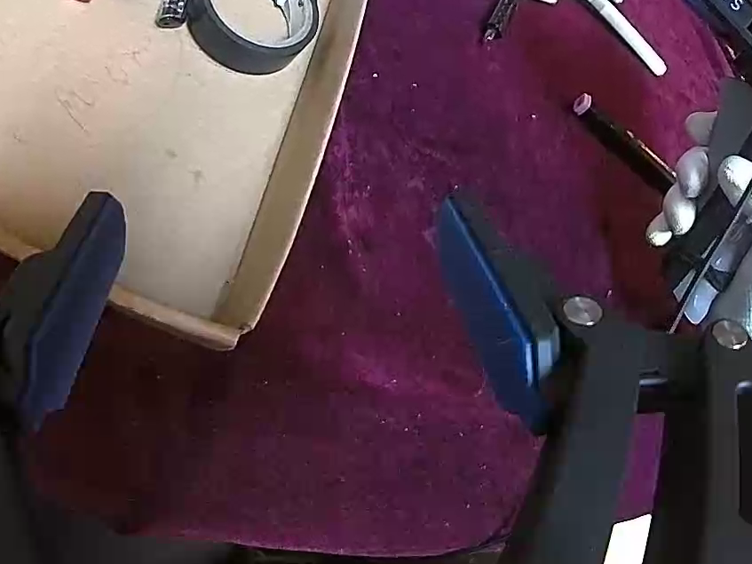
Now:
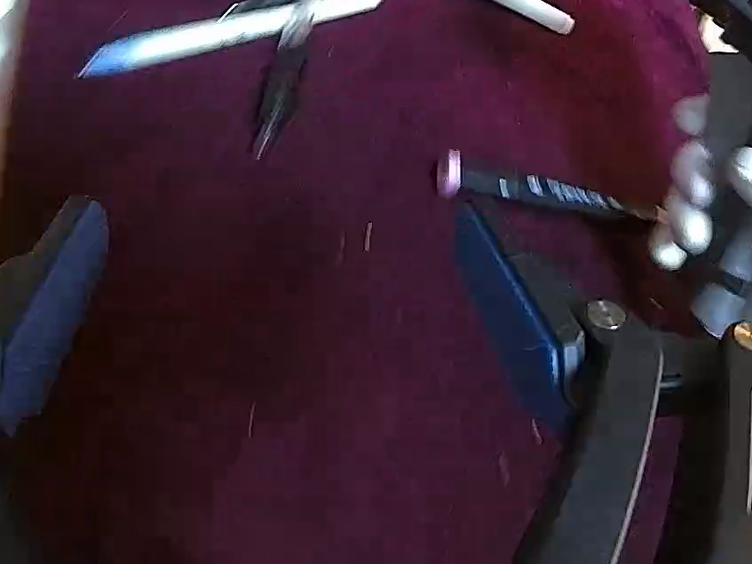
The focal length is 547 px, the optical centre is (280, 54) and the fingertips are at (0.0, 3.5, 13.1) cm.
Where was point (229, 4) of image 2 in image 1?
out of view
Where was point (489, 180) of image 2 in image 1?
[604, 120]
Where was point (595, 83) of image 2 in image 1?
[671, 113]
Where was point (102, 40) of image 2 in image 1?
out of view
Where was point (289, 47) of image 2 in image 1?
out of view
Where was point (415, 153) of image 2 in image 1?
[562, 89]
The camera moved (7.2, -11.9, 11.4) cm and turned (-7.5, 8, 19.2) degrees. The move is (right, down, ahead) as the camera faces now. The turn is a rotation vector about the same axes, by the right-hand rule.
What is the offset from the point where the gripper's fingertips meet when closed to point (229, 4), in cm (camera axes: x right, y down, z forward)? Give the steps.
In image 1: out of view, so can't triangulate
Depth by eye ~ 25.1 cm
Right of the camera = (x - centre x) * depth / focal length = (229 - 280) * 25.1 / 547 = -2.3 cm
Down from the camera = (y - centre y) * depth / focal length = (4 - 54) * 25.1 / 547 = -2.3 cm
From the fingertips = (right, down, depth) - fingertips = (-2.3, -2.3, 25.1) - (0.0, 3.5, 13.1) = (-2.3, -5.8, 12.0) cm
Between the fingers? no
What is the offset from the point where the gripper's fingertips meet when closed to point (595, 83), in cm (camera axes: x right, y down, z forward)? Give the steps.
In image 1: (671, 113)
Lens distortion: too large to triangulate
Depth by eye ~ 29.3 cm
Right of the camera ~ 19.1 cm
Down from the camera ~ 1.8 cm
From the fingertips = (right, down, depth) - fingertips = (19.1, 1.8, 29.3) - (0.0, 3.5, 13.1) = (19.1, -1.7, 16.2) cm
Between the fingers? no
